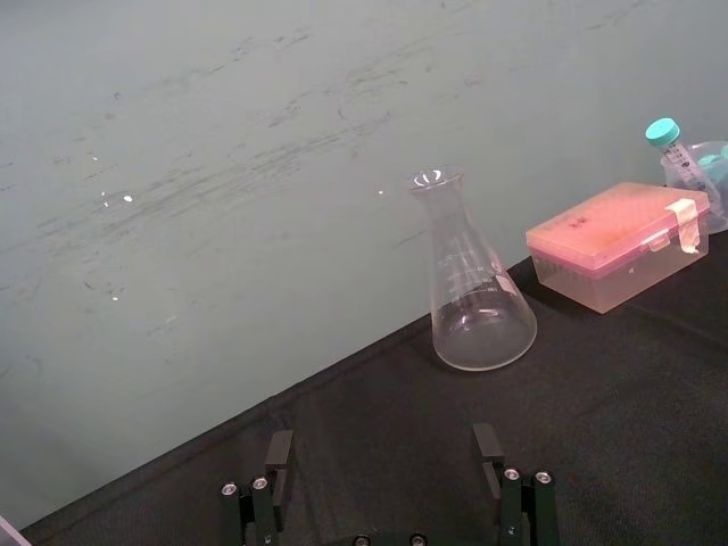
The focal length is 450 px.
Estimate the distance that separates the point at (513, 249) and the point at (673, 46). Report lengths in mm. roughly 388 millimetres
From where this photo was taken, how far away is the point at (513, 249), in mm? roughly 707 millimetres
Depth-wise, which is further back, the point at (683, 263) or the point at (215, 309)? the point at (215, 309)
Depth to the point at (673, 46), please. Report lengths in mm. roughly 677 millimetres
What is the distance between the camera and the point at (138, 214), in mm? roughly 543 millimetres
Estimate how far from the lens the point at (407, 356) is. Report lengths in mm. roughly 398 millimetres
